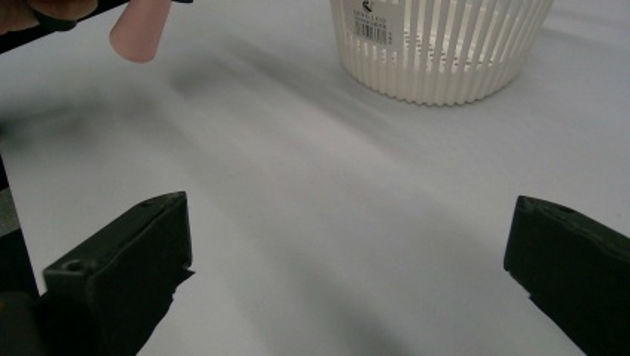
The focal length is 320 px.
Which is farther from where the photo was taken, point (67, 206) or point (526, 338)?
point (67, 206)

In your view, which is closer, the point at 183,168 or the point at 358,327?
the point at 358,327

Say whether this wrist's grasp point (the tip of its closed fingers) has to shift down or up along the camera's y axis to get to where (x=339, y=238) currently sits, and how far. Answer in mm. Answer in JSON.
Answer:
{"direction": "down", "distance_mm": 27}

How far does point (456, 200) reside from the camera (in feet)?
0.60

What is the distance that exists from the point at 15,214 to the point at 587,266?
0.33 metres

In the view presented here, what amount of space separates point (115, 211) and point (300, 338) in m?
0.16

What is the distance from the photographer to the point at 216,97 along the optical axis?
0.28 meters

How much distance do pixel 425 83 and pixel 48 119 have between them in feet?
1.13

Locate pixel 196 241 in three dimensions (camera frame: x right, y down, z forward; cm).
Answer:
(-7.1, 3.8, 19.4)

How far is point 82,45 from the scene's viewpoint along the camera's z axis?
16.01 inches

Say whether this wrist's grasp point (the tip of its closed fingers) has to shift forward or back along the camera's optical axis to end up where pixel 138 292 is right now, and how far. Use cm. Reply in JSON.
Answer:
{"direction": "back", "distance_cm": 5.2}

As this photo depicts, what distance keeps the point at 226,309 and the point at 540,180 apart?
0.612ft

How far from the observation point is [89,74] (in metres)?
0.35

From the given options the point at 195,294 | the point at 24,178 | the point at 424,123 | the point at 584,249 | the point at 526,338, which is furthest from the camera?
the point at 24,178

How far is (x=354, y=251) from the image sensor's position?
17.3 cm

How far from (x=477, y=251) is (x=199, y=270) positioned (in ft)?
0.49

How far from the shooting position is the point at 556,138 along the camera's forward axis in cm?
19.8

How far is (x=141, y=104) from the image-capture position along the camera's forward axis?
298 mm

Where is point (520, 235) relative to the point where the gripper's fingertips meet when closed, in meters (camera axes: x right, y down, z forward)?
(0.046, 0.009, -0.028)

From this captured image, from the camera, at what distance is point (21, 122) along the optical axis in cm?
31.4

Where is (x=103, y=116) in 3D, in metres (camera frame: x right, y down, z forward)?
(-0.195, -0.057, 0.296)

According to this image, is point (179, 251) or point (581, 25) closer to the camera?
point (179, 251)

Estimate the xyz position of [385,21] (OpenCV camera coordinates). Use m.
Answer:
(0.044, -0.096, 0.198)

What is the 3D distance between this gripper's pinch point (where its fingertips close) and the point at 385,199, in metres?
0.09

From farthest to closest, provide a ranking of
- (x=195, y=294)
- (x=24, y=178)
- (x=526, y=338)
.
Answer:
(x=24, y=178)
(x=195, y=294)
(x=526, y=338)

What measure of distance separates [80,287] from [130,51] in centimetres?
22.4

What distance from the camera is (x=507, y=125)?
8.31 inches
